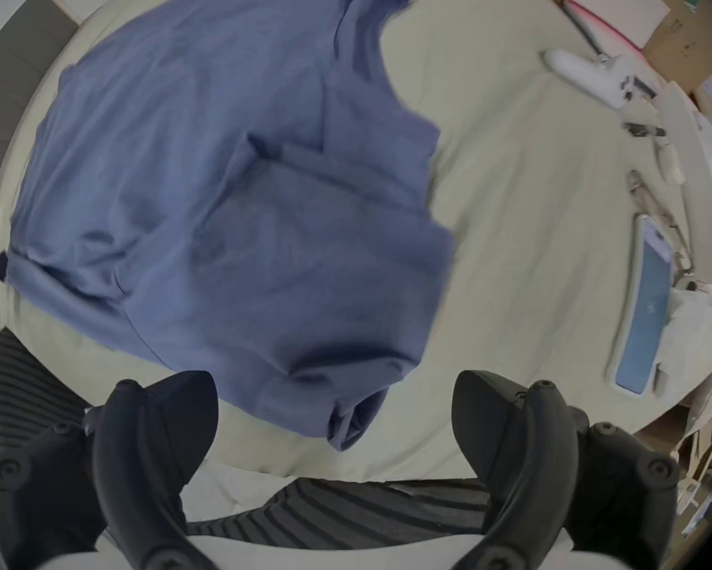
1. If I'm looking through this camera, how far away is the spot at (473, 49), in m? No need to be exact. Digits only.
0.15
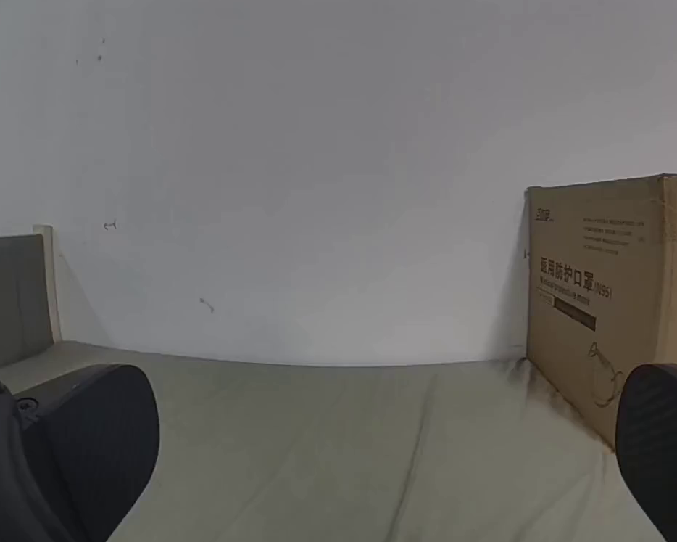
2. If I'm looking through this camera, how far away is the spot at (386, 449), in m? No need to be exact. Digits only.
0.74
